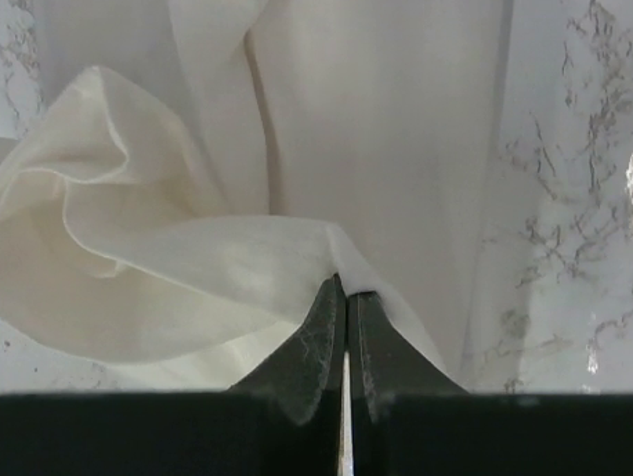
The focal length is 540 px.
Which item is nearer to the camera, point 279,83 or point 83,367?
point 279,83

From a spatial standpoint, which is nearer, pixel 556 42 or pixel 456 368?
pixel 556 42

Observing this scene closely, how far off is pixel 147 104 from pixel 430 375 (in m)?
0.143

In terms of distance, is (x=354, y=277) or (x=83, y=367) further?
(x=83, y=367)

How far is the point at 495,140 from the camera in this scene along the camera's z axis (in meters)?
0.200

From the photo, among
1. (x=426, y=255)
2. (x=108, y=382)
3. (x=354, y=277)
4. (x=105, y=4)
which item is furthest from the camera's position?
(x=108, y=382)

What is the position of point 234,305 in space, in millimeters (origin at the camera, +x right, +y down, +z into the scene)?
(-24, 20, 163)

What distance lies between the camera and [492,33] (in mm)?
187

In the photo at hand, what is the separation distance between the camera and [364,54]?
210 mm

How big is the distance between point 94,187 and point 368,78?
109mm

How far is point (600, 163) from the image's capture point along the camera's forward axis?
0.612 feet

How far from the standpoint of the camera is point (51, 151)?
18.1cm

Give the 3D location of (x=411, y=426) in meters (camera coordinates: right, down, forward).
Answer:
(0.006, 0.011, 0.033)

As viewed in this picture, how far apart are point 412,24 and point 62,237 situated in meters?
0.146

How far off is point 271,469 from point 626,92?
0.186 m

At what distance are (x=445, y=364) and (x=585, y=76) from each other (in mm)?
134

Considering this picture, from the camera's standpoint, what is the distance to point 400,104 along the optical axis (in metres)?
0.211

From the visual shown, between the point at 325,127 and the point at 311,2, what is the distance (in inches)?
1.97

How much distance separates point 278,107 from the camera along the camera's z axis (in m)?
0.234

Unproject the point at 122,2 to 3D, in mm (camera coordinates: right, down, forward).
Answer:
(-89, -108, 250)

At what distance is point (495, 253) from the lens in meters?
0.215

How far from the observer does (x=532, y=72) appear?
186mm

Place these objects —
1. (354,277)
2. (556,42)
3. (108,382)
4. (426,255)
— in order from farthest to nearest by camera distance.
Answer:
1. (108,382)
2. (426,255)
3. (556,42)
4. (354,277)
